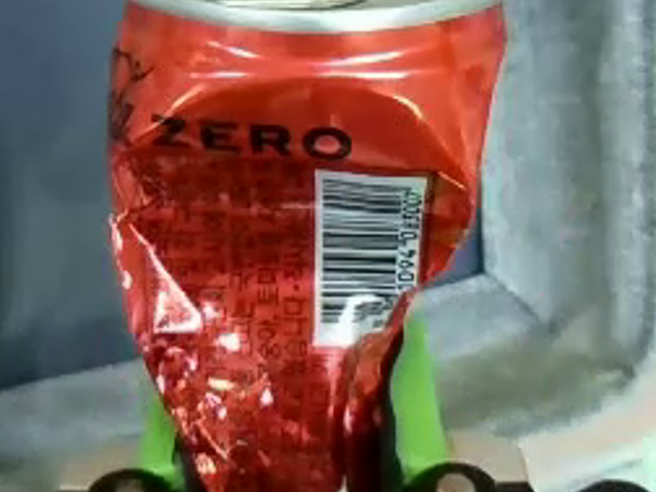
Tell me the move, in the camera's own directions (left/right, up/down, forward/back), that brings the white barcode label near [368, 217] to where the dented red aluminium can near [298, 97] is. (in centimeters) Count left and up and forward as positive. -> (+0.9, +1.4, -0.4)
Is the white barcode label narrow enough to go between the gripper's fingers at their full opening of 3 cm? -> Yes.
